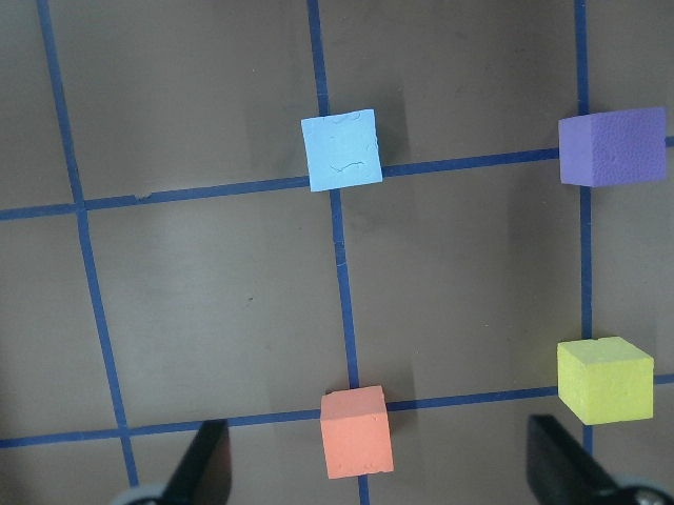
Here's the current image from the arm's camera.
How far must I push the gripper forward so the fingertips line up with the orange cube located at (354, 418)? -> roughly 27.2 cm
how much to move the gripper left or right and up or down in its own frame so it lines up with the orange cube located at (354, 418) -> 0.1 cm right and 12.4 cm down
